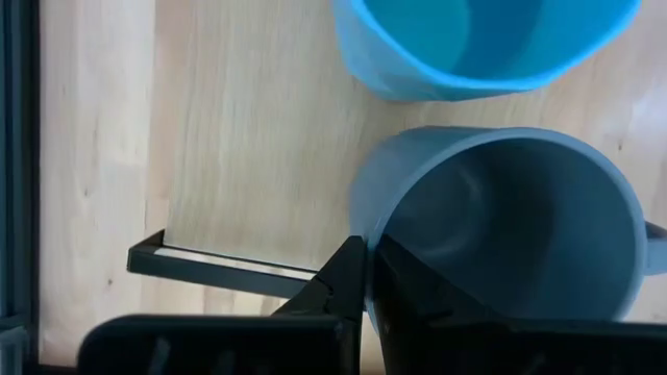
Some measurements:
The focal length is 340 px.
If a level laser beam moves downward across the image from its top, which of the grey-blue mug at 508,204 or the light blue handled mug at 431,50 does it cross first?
the light blue handled mug
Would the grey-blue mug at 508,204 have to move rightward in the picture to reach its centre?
no
